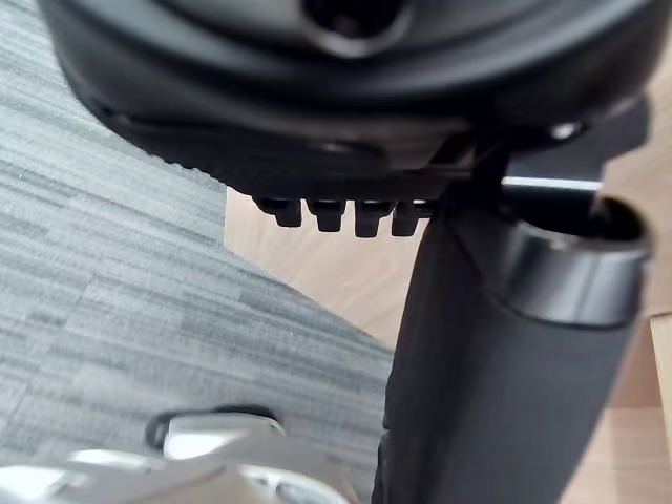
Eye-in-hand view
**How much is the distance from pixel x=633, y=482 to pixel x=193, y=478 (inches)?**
Approximately 26.8 inches.

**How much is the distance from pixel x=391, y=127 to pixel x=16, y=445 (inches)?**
Approximately 25.4 inches.

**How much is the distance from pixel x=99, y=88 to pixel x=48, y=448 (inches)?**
Approximately 23.9 inches.

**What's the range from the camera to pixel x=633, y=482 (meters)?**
Approximately 0.506 meters.

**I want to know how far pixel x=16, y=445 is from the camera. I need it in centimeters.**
Approximately 41.1 centimeters.

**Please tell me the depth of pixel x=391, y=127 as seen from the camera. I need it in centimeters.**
Approximately 4.3 centimeters.

